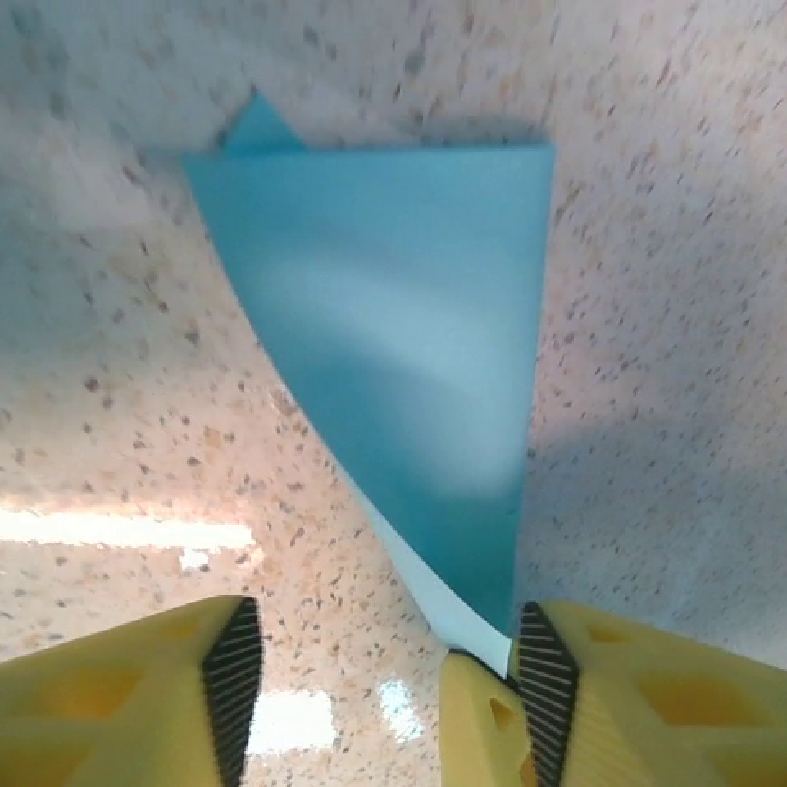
Query: Is the thin pale cyan-blue paper sheet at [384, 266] less than 15 centimetres from the gripper's fingertips? Yes or no?
Result: yes
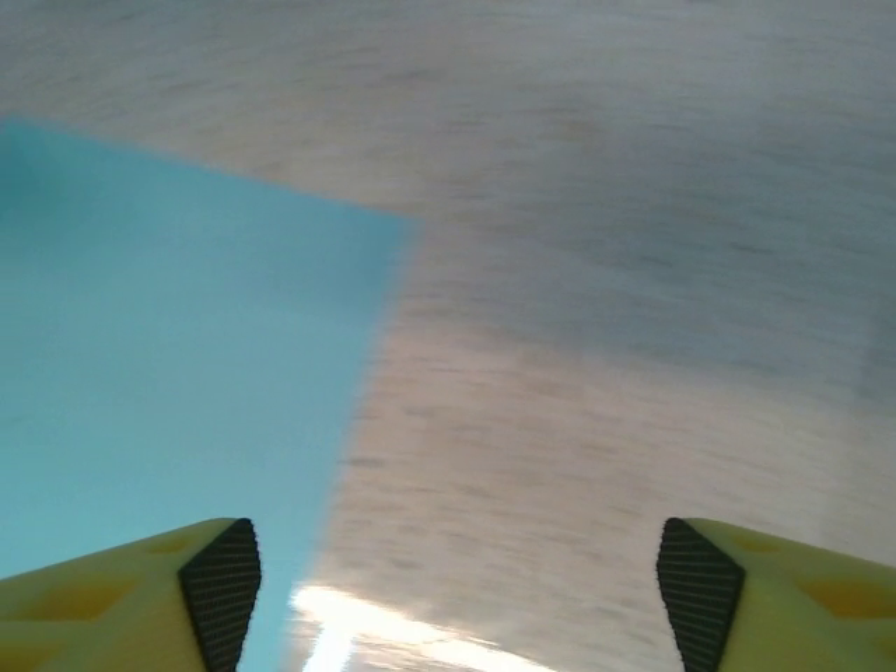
Query: Is the thin pale cyan-blue paper sheet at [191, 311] less than 10 centimetres from the gripper's fingertips? Yes or no?
Result: no
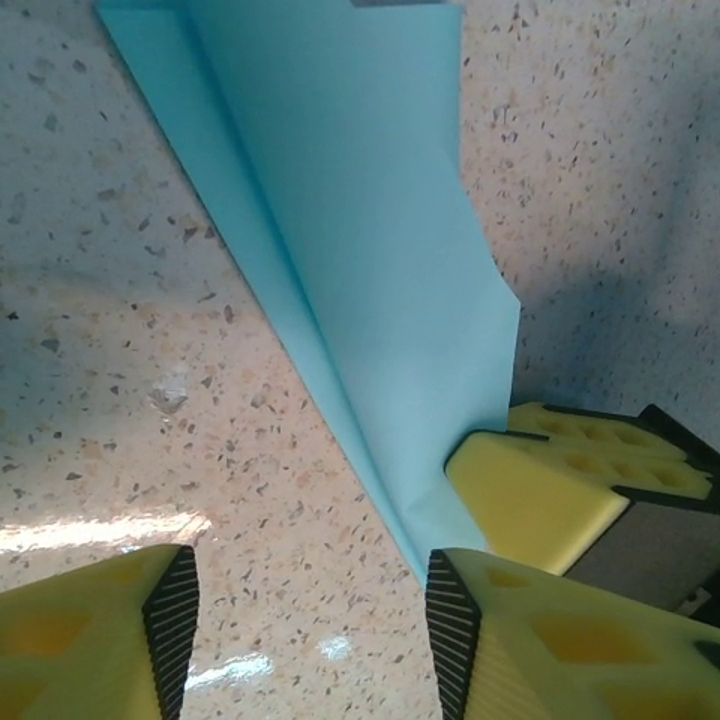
Query: Is the thin pale cyan-blue paper sheet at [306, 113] less than 20 centimetres from the gripper's fingertips? Yes or no?
Result: yes
